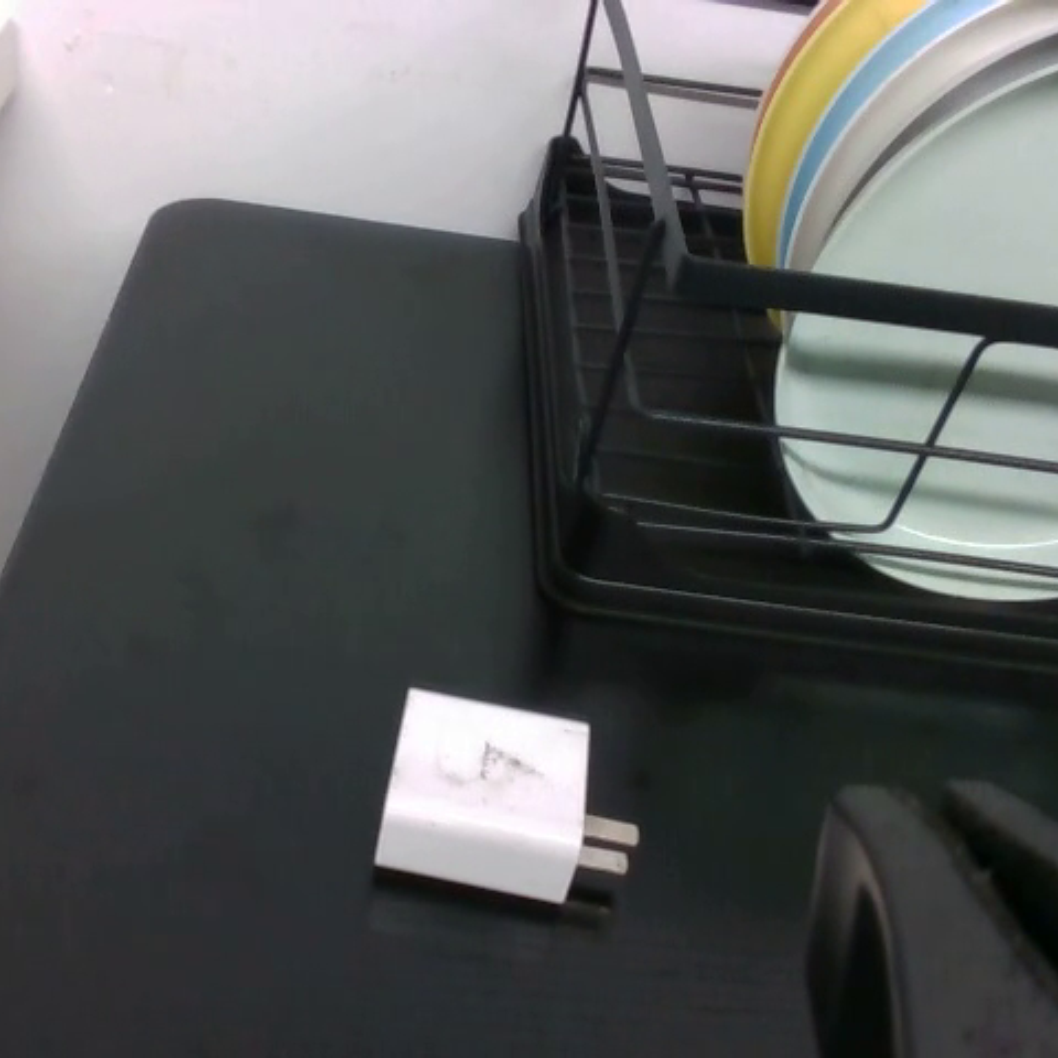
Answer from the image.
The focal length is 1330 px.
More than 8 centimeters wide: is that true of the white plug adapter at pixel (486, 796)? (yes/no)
no
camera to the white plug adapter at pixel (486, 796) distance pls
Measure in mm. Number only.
357
